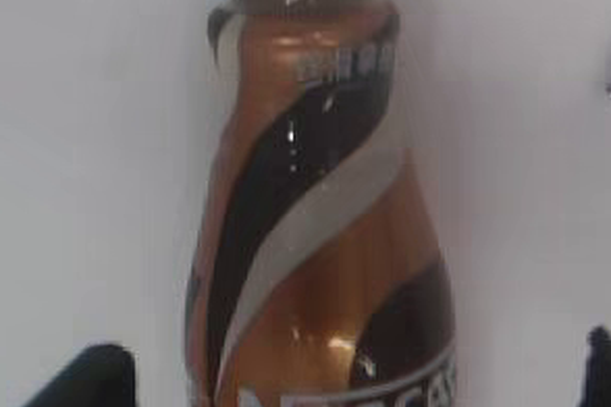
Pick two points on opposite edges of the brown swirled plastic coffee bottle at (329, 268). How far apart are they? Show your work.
True size ≈ 5.1 cm
Endpoints: (191, 273), (443, 264)
Size in pixels = √((443 - 191)² + (273 - 264)²) = 252 px
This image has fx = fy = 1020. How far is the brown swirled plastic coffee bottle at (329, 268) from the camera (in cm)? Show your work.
Distance = focal length · true size / size in pixels = 1020 · 5.1 / 252 = 20.6 cm
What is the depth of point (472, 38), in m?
0.229
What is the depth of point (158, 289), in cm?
25.4
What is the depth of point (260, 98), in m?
0.191
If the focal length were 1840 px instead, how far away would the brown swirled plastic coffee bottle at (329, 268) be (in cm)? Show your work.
Distance = focal length · true size / size in pixels = 1840 · 5.1 / 252 = 37.2 cm
